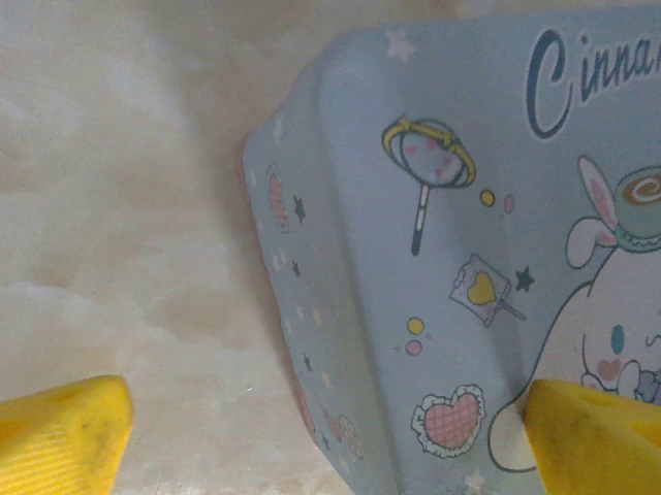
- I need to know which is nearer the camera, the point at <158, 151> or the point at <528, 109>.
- The point at <528, 109>, it seems.
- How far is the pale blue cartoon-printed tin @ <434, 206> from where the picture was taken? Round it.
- 8 cm.
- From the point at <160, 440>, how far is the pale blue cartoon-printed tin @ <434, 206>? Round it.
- Best guess: 12 cm.
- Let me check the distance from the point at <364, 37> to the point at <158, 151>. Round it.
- The distance is about 8 cm.
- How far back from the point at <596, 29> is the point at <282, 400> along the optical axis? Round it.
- That's about 6 cm.
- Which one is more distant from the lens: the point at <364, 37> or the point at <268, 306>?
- The point at <268, 306> sits farther back.
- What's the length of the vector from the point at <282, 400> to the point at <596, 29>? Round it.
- I get 14 cm.
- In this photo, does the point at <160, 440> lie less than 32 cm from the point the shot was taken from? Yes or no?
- Yes.
